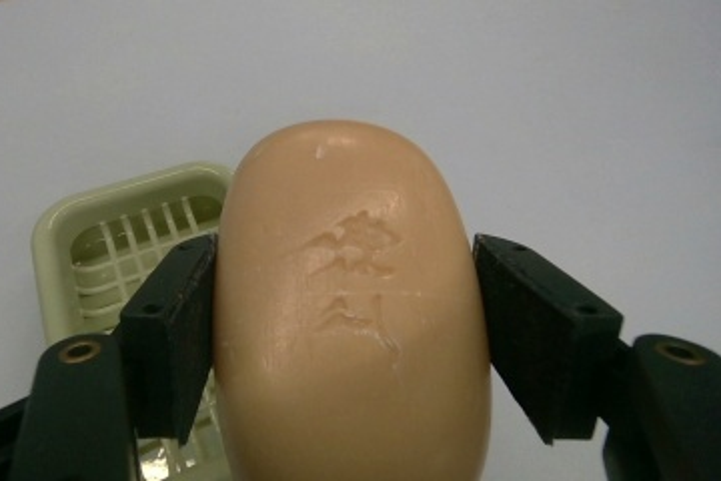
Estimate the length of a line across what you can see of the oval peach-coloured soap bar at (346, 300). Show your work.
True span ≈ 5.1 cm
Edges: (217, 300), (479, 300)
Apparent span = 479 - 217 = 262 px
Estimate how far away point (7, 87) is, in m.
0.24
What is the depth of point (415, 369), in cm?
7.4
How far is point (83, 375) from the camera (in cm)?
6.0
